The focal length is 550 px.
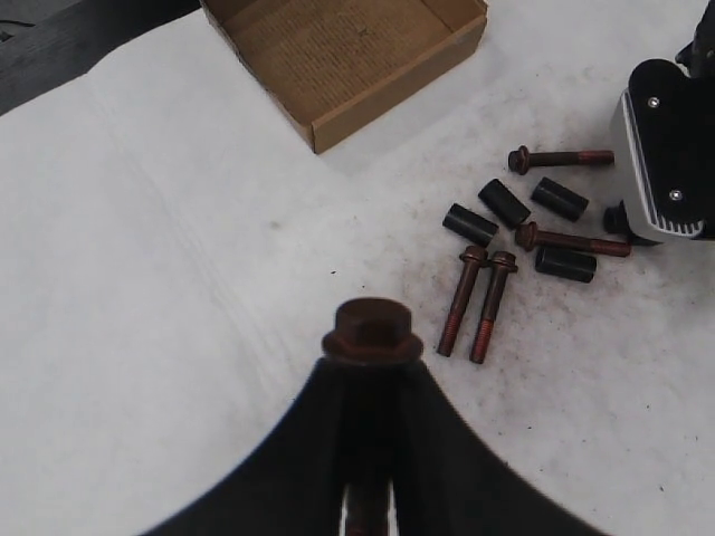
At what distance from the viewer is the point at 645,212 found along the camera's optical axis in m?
0.256

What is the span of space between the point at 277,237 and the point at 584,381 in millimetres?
218

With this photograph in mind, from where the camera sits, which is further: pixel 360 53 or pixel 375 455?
pixel 360 53

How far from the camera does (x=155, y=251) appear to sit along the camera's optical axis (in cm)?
37.6

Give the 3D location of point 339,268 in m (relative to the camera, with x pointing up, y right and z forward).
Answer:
(-0.017, -0.013, 0.370)

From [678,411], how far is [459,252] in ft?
0.531

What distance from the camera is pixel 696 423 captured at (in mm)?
335

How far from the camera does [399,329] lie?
4.27 inches

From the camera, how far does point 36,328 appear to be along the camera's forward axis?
35.9 cm

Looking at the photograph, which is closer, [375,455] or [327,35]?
[375,455]

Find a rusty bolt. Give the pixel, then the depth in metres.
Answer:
[371, 332], 0.108 metres

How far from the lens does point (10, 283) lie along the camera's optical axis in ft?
1.214

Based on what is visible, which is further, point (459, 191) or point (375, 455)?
point (459, 191)

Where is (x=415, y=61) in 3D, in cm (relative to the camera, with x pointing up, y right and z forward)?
(12.5, 3.9, 38.1)

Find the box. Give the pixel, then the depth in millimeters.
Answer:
(391,95), 395 millimeters

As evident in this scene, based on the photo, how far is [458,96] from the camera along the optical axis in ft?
1.362

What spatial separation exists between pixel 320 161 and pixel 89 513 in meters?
0.262

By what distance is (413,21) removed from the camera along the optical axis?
436mm

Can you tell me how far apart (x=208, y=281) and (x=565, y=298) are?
236mm
